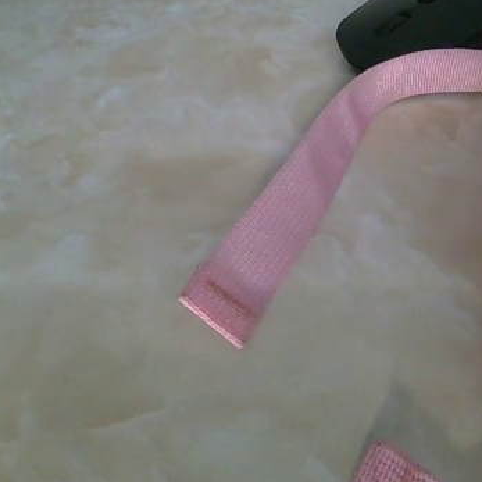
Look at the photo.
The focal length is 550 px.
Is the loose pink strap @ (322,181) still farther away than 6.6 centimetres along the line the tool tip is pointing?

yep

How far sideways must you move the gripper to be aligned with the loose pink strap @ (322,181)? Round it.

4 centimetres to the right, roughly.

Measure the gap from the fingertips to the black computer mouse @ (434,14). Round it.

Estimated at 21 centimetres.

